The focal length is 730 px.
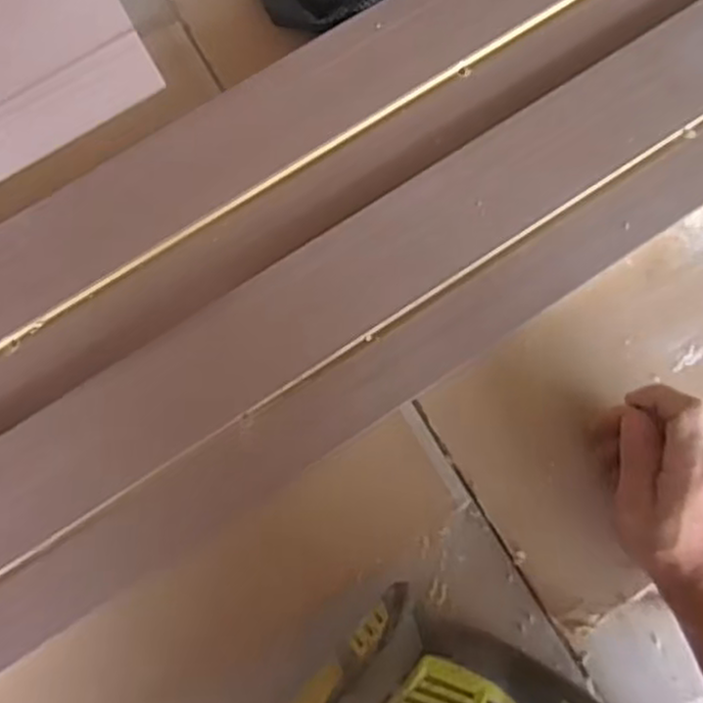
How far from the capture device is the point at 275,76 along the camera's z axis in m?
0.495

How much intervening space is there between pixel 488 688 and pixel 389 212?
287 millimetres

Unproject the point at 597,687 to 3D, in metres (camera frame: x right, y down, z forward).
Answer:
(0.149, 0.201, 0.501)

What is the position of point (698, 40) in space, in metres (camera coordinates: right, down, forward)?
(0.238, -0.219, 0.501)

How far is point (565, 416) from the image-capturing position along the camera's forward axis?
19.79 inches

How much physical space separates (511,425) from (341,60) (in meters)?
0.274

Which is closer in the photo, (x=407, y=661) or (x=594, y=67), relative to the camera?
(x=407, y=661)

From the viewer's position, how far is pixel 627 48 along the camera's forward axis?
0.496 m

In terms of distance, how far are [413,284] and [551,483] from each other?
6.12 inches

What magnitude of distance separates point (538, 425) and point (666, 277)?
138mm

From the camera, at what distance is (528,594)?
1.639 ft

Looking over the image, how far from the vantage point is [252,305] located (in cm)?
48.5

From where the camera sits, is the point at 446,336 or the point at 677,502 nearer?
the point at 677,502

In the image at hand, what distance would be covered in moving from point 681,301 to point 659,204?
0.069 metres

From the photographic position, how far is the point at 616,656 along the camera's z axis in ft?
1.653

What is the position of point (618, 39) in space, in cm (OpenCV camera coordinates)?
(18.2, -21.8, 49.5)

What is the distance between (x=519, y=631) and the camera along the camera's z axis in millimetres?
500

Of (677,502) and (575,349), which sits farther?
(575,349)

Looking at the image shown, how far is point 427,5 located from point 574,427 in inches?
11.84

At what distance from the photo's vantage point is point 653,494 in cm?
45.1

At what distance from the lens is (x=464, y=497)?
50.0cm
